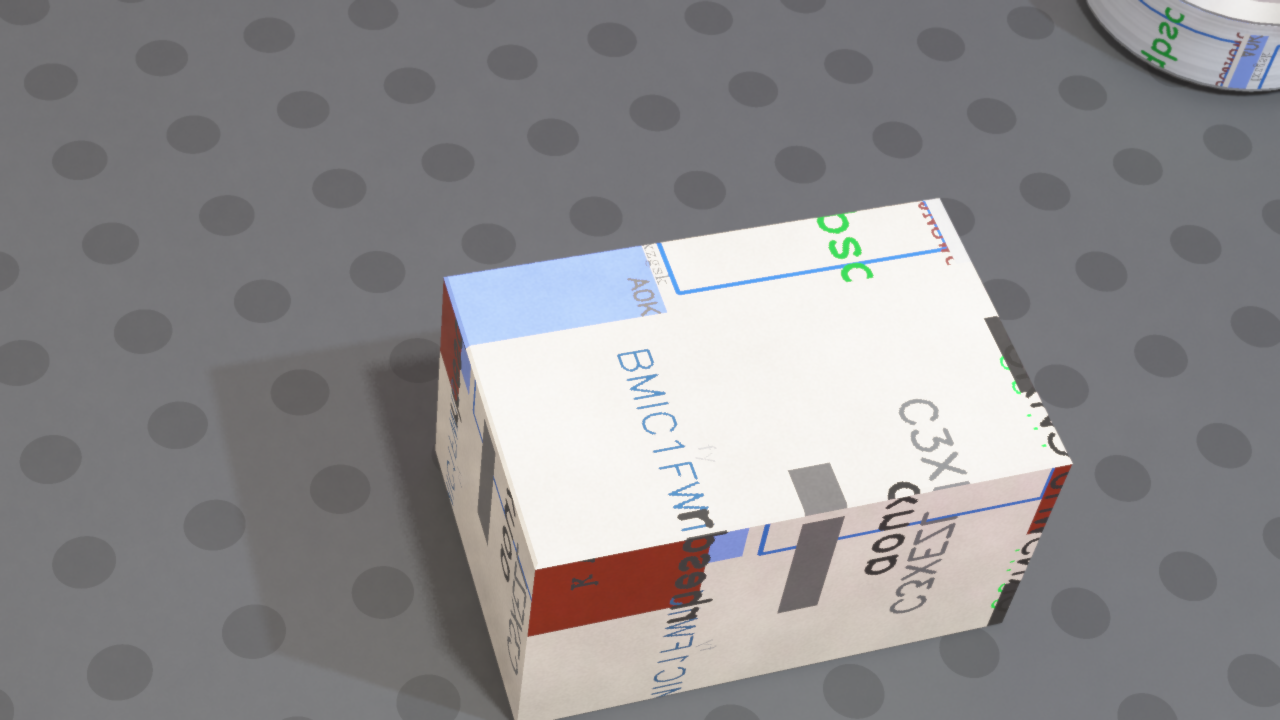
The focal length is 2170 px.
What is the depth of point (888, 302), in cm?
49.1
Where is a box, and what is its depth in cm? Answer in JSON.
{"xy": [737, 455], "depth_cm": 46.0}
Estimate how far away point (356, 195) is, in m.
0.58
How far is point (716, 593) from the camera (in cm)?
46.8
